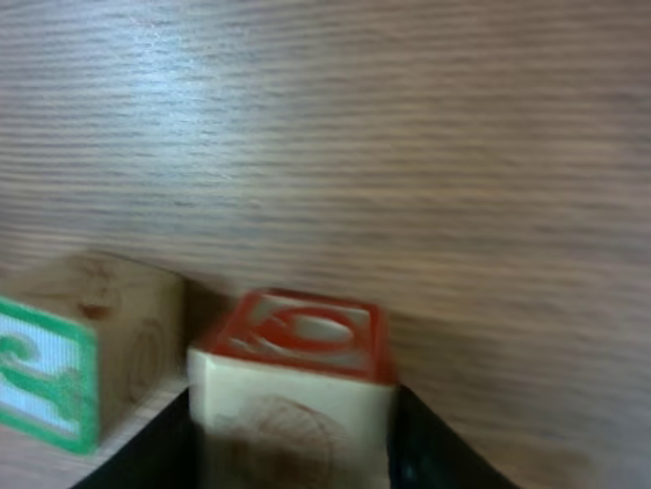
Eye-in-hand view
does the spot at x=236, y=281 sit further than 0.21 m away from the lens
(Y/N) N.
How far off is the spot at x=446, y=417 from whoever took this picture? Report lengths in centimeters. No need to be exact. 9 cm.
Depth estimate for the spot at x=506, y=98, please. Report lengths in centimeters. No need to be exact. 8 cm.
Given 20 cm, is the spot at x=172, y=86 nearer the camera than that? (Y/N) Y.
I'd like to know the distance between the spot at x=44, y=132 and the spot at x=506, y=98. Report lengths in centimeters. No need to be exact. 10 cm.
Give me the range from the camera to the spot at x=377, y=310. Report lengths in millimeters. 91 mm.
